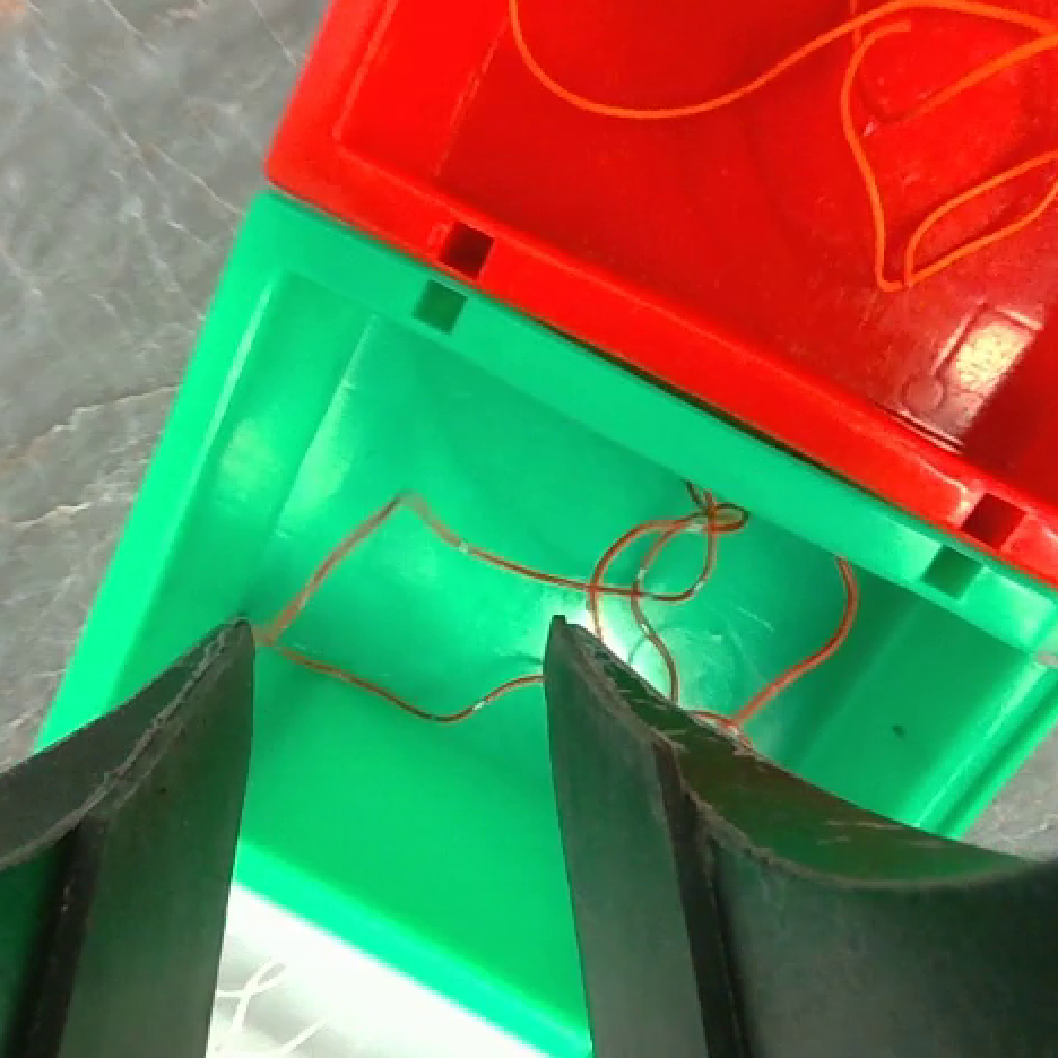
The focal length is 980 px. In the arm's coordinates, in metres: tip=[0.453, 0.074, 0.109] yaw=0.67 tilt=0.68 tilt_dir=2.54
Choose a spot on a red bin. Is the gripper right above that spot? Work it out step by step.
Red bin: pixel (1056, 394)
Going straight down, the gripper lands at: (489, 512)
Error right in the picture ≈ 0.122 m
Error up in the picture ≈ 0.032 m
Picture right, in the arm's axes = (cos(yaw), sin(yaw)) = (cos(0.67), sin(0.67)) = (0.784, 0.621)
Picture up, in the arm's axes = (-sin(yaw), cos(yaw)) = (-0.621, 0.784)
Move = error right × picture right + error up × picture up = 0.122 × (0.784, 0.621) + 0.032 × (-0.621, 0.784) = (0.076, 0.101) m
Target = tip + move = (0.453, 0.074) + (0.076, 0.101) = (0.529, 0.175) m
Length of the move = √(0.076² + 0.101²) = 0.126 m
Lined up (within 0.02 m)? 0.126 ≥ 0.02, so no
